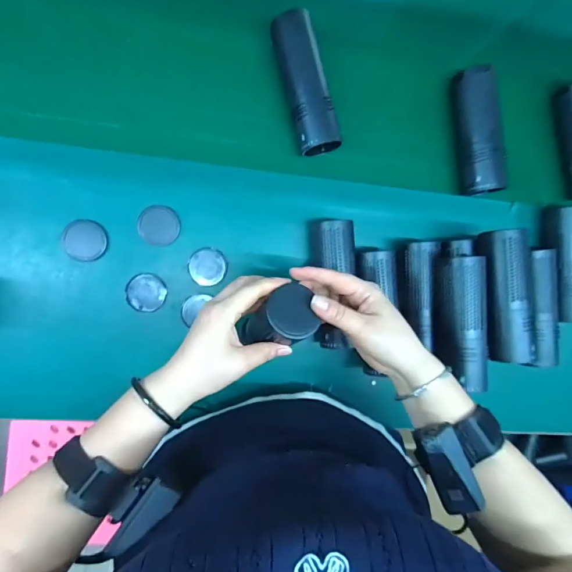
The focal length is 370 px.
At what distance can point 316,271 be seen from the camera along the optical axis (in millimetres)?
356

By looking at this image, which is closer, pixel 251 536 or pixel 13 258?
pixel 251 536

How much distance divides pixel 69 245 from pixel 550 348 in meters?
0.649

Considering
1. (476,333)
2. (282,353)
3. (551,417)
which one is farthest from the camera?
(551,417)

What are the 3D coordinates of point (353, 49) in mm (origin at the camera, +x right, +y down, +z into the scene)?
(123, -429, 665)

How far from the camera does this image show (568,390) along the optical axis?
0.971m

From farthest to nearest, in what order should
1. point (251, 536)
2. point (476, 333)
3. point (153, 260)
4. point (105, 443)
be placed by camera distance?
point (153, 260), point (476, 333), point (105, 443), point (251, 536)

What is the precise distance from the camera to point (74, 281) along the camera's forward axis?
46.5 centimetres

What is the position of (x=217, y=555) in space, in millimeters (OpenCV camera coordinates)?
(-33, 132, 179)

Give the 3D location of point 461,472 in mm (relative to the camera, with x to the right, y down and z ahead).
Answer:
(141, 150, 295)

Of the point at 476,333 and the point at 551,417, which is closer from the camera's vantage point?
the point at 476,333

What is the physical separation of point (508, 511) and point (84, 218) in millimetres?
537

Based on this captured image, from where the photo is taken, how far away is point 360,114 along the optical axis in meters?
0.670

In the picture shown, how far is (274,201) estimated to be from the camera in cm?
54.4

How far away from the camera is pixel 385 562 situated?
7.24 inches

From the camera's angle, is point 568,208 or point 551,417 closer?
point 568,208

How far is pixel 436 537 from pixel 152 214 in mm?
433

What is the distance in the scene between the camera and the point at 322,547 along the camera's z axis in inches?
7.38

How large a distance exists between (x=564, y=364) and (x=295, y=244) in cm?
85.9

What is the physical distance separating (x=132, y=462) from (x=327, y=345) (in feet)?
0.844

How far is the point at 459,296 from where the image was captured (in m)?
0.440

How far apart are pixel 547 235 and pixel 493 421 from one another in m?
0.349

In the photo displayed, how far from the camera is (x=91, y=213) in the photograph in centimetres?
46.1
